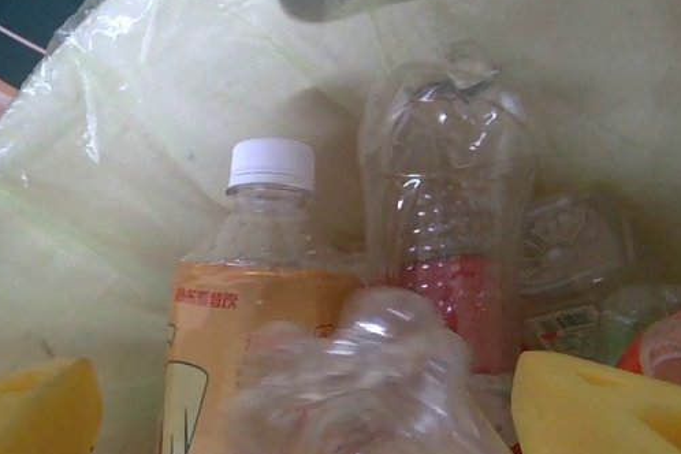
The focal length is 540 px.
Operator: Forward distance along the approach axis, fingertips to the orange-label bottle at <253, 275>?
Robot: About 6.4cm
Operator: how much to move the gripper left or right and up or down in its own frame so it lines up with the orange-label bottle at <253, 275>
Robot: 1.4cm to the left and 2.4cm down
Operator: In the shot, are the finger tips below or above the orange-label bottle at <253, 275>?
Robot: Below
